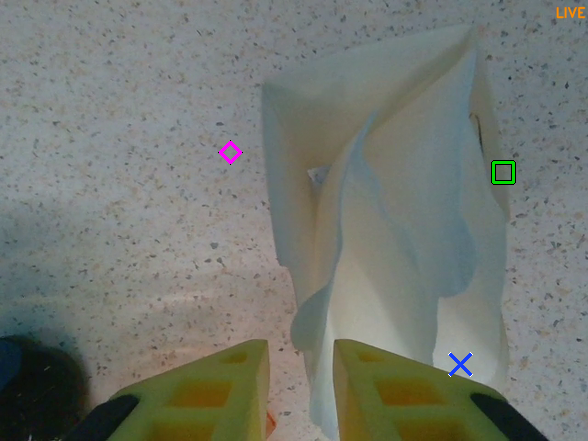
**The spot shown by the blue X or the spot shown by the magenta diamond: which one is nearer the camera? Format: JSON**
{"answer": "spot shown by the blue X"}

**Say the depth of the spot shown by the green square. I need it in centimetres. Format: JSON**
{"answer_cm": 17.8}

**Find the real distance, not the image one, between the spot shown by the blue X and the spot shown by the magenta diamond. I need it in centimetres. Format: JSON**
{"answer_cm": 15.9}

